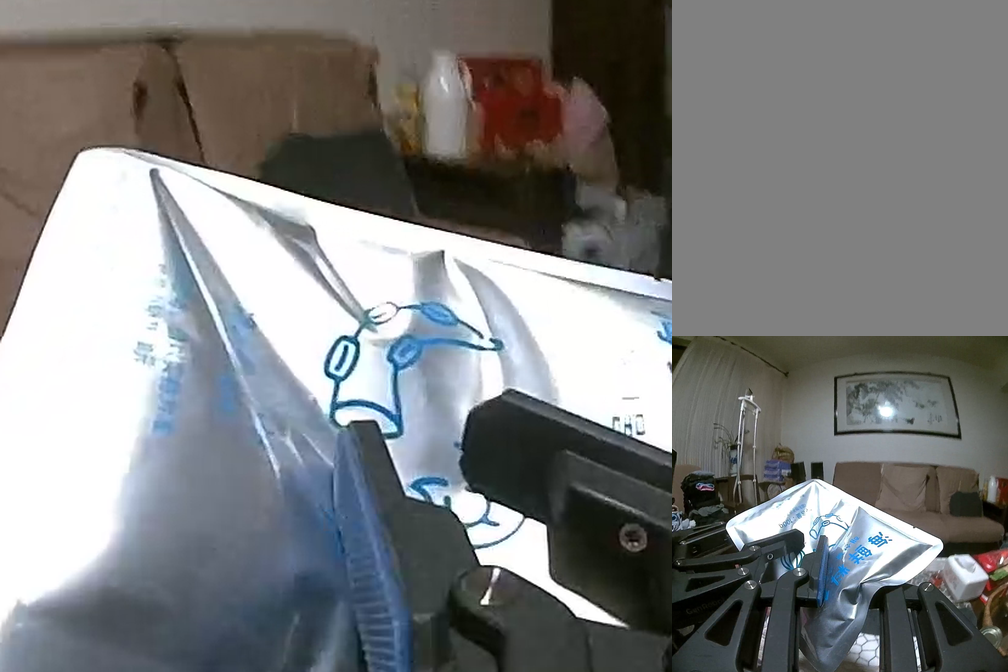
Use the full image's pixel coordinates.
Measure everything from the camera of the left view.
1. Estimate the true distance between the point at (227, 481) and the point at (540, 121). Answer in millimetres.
Roughly 2496mm.
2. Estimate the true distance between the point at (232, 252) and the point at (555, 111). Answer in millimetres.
Roughly 2512mm.
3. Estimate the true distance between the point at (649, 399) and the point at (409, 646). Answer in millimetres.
Roughly 76mm.
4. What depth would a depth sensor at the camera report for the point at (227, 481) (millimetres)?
It's about 102mm away.
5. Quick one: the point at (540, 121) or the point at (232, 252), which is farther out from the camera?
That would be the point at (540, 121).
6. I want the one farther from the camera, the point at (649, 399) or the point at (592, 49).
Probably the point at (592, 49).
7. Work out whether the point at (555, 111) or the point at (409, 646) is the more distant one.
The point at (555, 111) is the more distant one.
